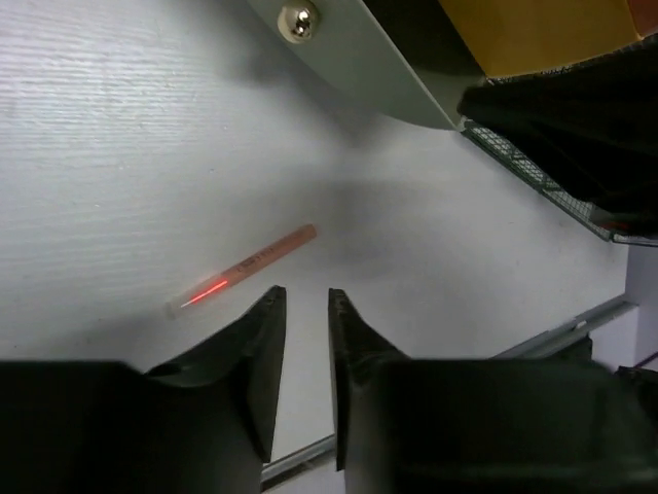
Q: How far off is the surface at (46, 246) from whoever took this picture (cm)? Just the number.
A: 21.5
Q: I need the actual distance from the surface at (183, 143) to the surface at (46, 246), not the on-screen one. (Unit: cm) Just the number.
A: 9.5
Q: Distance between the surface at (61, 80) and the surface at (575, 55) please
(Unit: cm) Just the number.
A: 27.2
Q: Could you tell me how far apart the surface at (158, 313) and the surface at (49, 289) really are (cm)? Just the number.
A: 6.0
